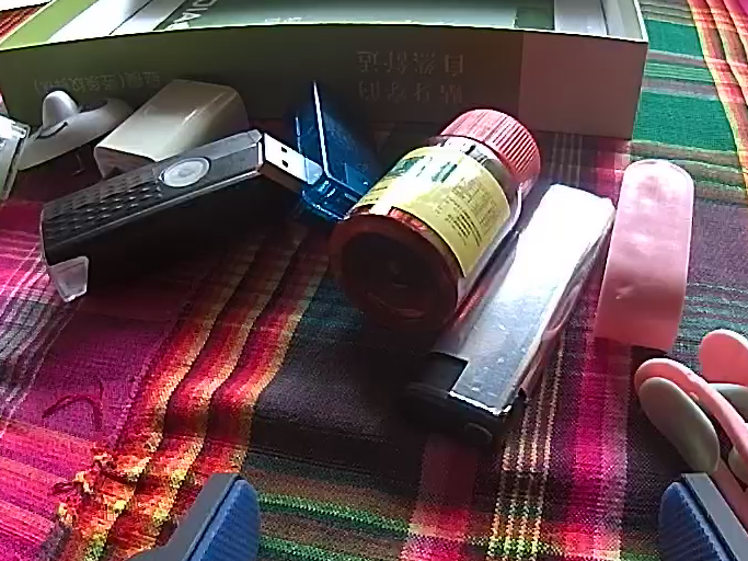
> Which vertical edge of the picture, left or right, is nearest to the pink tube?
right
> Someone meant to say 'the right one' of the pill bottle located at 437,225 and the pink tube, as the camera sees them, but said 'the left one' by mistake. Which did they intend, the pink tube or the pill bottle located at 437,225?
the pink tube
